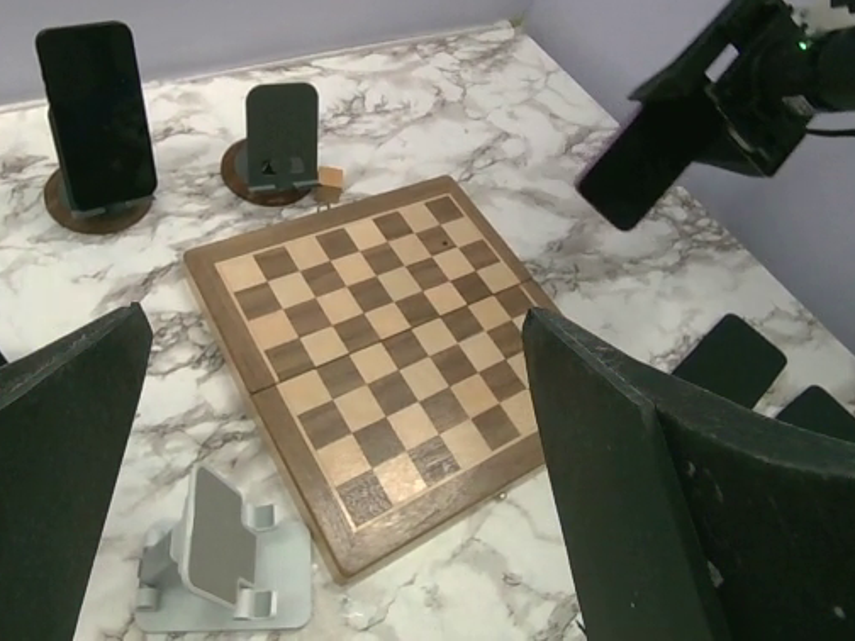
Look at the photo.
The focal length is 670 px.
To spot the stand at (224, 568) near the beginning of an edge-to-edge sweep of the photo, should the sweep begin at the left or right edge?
left
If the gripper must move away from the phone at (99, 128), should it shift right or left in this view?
right
